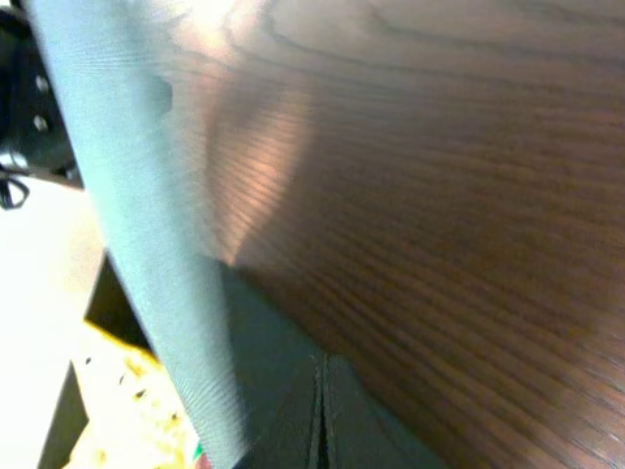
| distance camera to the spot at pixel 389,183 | 7.7 inches. |
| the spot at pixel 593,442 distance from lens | 4.6 inches. |
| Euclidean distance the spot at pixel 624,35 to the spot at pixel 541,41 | 1.1 inches. |
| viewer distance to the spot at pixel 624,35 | 5.2 inches. |
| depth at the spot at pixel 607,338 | 4.7 inches. |
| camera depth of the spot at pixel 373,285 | 7.4 inches. |
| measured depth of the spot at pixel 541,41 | 6.1 inches. |
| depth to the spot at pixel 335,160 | 9.0 inches. |
